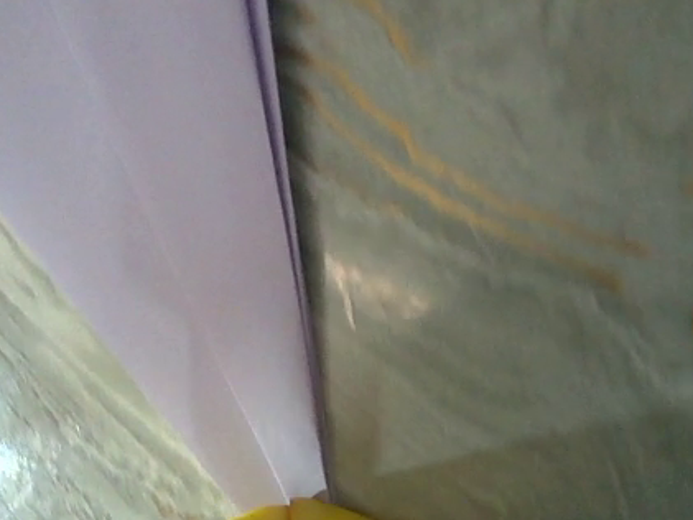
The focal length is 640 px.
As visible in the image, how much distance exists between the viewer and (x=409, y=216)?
69mm

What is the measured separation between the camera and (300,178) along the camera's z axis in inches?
2.95

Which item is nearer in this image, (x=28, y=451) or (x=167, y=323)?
(x=167, y=323)

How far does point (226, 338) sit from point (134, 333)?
2.0 centimetres

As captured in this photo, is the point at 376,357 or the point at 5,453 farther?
the point at 5,453

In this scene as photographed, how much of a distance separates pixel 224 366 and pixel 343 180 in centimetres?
3.7

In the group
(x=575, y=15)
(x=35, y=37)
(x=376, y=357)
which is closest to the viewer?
(x=575, y=15)

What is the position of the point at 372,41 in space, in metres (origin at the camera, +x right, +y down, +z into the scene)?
(0.002, -0.022, 0.066)

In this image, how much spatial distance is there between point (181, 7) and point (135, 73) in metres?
0.012

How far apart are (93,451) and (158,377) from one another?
0.031m

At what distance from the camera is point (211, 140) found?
0.083 meters

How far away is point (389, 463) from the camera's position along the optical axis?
8.0cm

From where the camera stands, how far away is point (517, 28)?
2.30 inches

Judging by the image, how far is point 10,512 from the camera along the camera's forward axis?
0.148 m

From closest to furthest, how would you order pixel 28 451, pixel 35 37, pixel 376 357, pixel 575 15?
pixel 575 15, pixel 376 357, pixel 35 37, pixel 28 451

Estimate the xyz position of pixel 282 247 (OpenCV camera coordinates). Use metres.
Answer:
(-0.008, -0.001, 0.081)

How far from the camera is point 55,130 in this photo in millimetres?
100

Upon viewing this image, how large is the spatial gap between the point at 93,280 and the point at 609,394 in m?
0.079

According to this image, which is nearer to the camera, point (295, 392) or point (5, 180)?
point (295, 392)

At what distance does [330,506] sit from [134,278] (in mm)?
46

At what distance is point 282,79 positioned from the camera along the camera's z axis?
7.2cm

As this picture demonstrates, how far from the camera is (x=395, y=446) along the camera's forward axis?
0.260 ft

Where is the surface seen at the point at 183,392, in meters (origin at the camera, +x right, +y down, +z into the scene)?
(-0.026, 0.021, 0.100)
